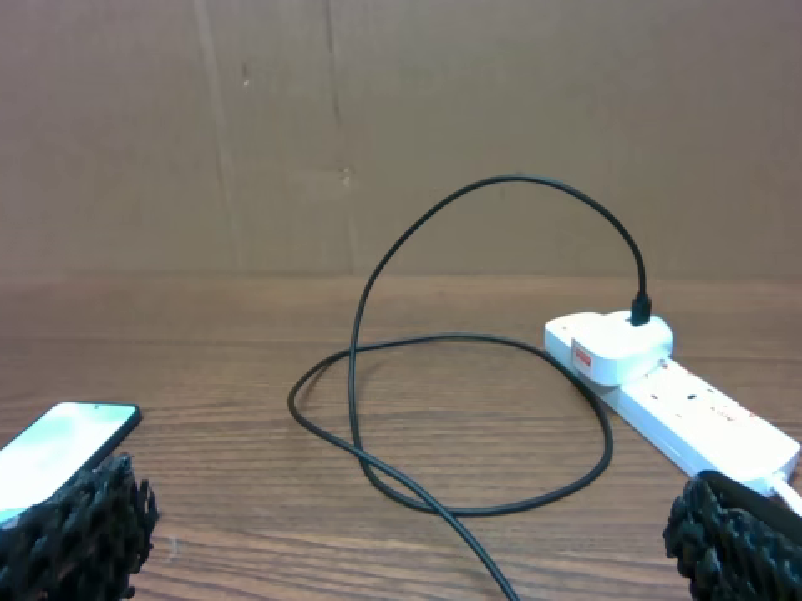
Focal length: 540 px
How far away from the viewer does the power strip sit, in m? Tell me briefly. 0.331 m or so.
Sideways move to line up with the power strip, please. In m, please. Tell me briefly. Just about 0.177 m right.
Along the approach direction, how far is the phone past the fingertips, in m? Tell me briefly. Approximately 0.239 m.
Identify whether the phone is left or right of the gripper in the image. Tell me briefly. Should be left.
